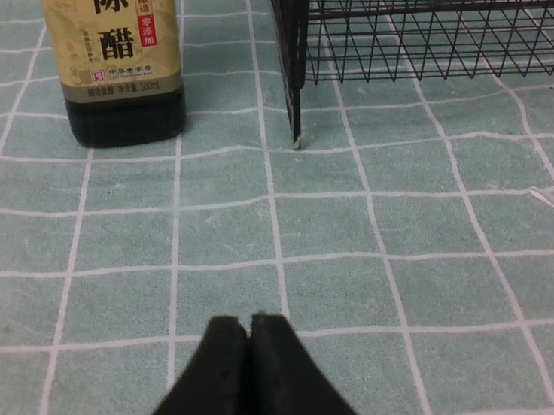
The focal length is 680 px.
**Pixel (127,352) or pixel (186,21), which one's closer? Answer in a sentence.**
The closer one is pixel (127,352).

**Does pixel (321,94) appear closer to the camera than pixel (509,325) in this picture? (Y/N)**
N

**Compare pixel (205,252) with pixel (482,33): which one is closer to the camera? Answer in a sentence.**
It's pixel (205,252).

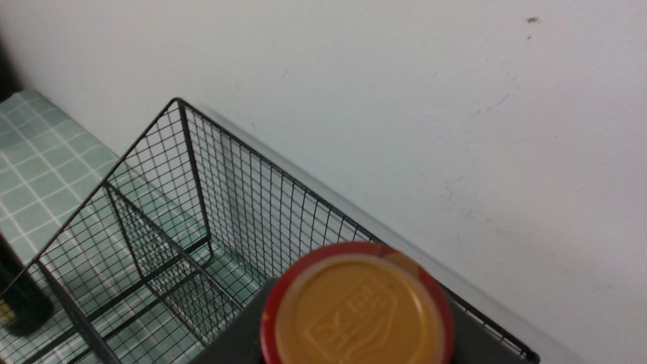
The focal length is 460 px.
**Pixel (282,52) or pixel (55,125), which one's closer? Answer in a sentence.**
The closer one is pixel (282,52).

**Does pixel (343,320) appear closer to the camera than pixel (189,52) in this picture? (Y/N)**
Y

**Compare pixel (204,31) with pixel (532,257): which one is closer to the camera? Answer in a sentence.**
It's pixel (532,257).

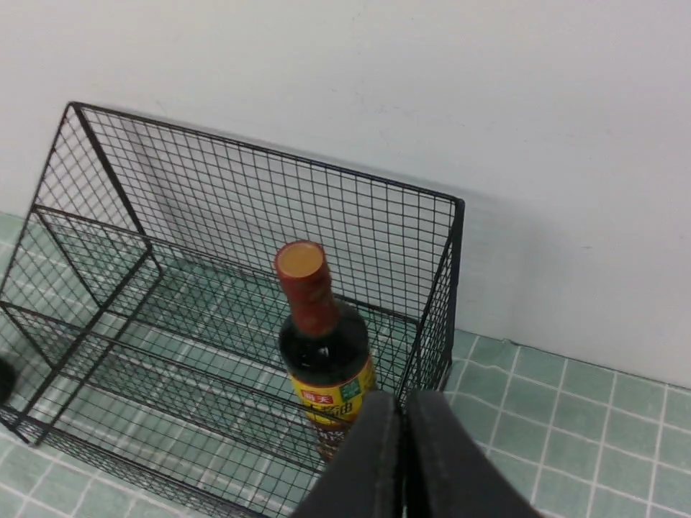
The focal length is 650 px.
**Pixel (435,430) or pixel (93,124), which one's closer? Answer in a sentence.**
The closer one is pixel (435,430).

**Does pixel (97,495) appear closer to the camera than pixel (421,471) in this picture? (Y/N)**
N

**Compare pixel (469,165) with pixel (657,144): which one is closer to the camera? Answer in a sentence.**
It's pixel (657,144).

